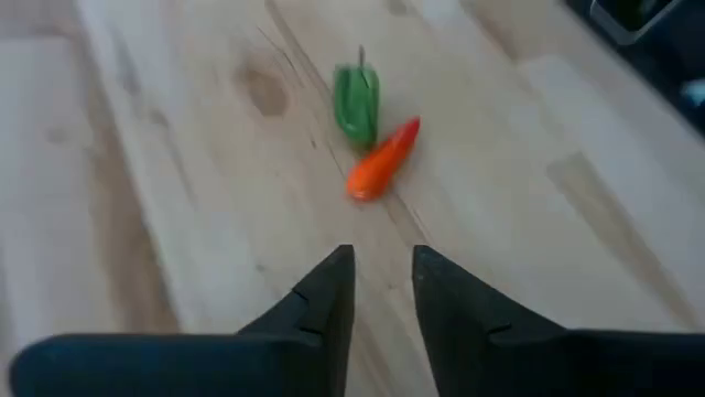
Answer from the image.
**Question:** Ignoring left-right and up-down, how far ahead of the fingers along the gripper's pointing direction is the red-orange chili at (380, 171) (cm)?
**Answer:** Around 5.4 centimetres to go.

